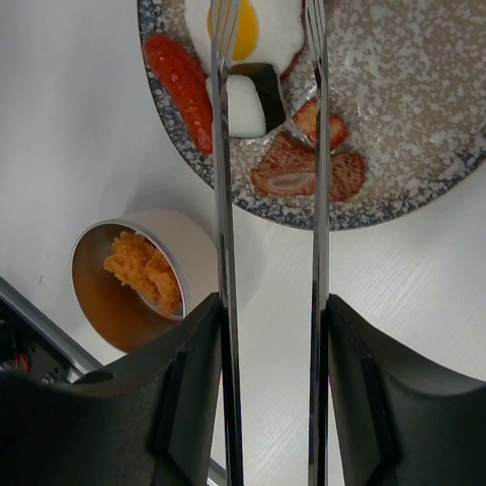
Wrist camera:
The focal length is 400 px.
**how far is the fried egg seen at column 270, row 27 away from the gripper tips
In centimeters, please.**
17.8 cm

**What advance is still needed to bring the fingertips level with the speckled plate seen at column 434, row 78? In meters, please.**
0.147 m

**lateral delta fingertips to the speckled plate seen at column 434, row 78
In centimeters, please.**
right: 9.6 cm

